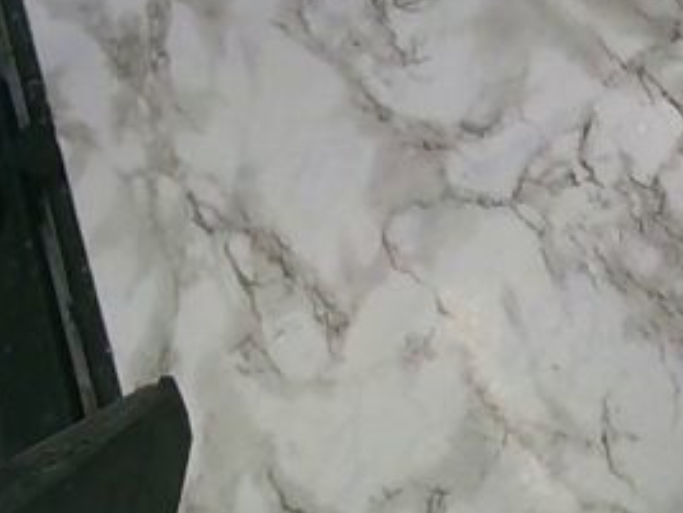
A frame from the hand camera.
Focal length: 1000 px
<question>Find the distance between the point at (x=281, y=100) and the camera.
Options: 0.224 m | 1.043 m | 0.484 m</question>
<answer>0.484 m</answer>
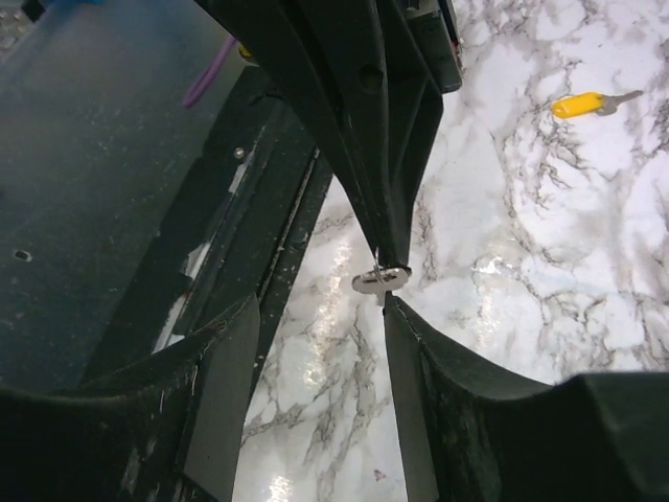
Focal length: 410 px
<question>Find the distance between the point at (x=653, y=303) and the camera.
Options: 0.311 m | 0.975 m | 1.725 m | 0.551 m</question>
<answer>0.311 m</answer>
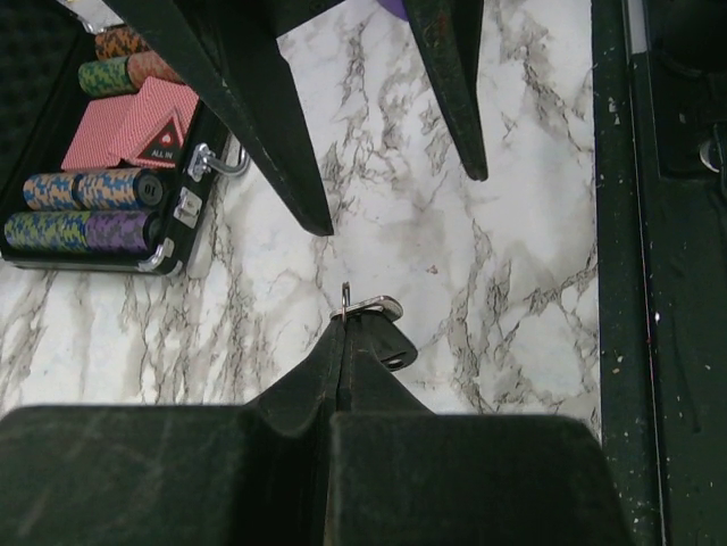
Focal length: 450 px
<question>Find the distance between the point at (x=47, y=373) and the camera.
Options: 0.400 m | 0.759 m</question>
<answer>0.400 m</answer>
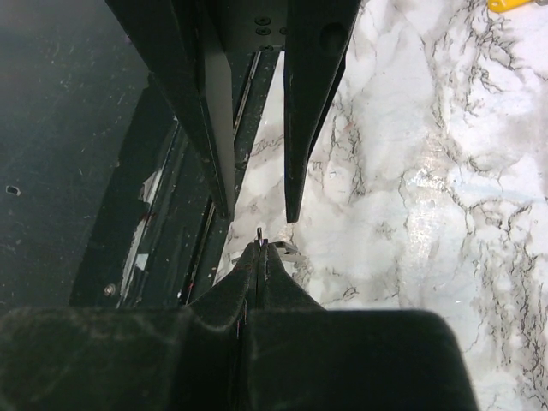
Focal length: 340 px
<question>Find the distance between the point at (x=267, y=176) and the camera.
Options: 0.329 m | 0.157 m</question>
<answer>0.329 m</answer>
